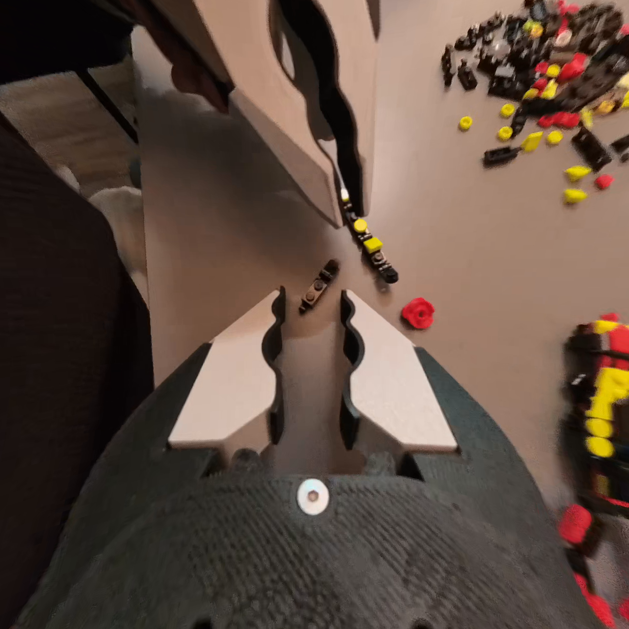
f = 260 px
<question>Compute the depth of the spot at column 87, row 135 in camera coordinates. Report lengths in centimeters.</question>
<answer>111.2 cm</answer>
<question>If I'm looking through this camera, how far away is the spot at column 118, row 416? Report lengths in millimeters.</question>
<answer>150 mm</answer>
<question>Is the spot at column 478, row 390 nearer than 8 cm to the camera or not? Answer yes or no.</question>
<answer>no</answer>
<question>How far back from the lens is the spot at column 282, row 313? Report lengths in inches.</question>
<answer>5.0 in</answer>
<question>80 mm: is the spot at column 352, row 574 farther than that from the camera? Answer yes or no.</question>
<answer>no</answer>
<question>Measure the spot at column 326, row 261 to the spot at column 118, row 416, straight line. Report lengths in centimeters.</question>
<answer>15.1 cm</answer>
